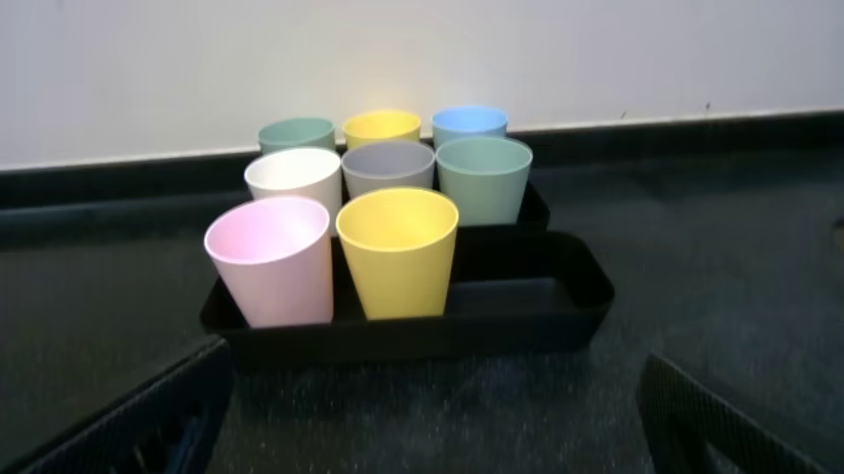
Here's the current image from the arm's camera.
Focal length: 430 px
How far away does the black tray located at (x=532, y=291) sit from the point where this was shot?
12.8 inches
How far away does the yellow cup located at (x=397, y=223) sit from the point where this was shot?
11.6 inches
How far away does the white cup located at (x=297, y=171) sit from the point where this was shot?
14.3 inches
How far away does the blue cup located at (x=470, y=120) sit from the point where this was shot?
17.2 inches
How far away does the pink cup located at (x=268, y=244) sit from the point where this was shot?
11.4 inches
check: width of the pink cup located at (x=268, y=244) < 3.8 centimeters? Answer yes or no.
No
